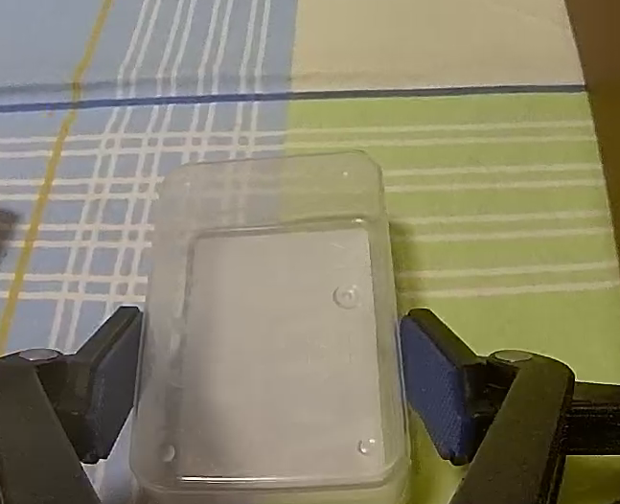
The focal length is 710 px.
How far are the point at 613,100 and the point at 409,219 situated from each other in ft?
0.23

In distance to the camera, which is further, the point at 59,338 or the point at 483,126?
the point at 483,126

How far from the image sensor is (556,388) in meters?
0.09

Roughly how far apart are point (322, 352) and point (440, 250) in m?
0.06

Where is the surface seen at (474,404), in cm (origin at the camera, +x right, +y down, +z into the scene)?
(2.4, 2.3, 10.3)

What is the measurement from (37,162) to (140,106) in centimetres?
3.9

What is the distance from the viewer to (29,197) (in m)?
0.21

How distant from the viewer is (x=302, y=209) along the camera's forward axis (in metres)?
0.16

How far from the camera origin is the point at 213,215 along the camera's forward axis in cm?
16.5

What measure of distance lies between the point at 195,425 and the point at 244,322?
24mm

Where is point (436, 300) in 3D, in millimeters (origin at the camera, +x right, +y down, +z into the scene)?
(33, 13, 187)

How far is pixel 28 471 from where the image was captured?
6.9 cm

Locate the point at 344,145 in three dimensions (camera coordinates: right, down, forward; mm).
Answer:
(11, -32, 218)

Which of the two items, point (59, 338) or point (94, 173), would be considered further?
point (94, 173)

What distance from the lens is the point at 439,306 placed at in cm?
18.6

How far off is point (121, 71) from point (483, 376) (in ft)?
0.61

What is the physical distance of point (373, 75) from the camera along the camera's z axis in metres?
0.23

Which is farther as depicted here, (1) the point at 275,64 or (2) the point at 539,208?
(1) the point at 275,64

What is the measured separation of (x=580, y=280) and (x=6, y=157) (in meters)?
0.18

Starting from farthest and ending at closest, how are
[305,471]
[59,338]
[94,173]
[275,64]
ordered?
[275,64], [94,173], [59,338], [305,471]

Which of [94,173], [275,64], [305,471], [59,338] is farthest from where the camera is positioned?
[275,64]

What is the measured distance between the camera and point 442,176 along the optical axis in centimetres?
20.9

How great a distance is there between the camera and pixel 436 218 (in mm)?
201
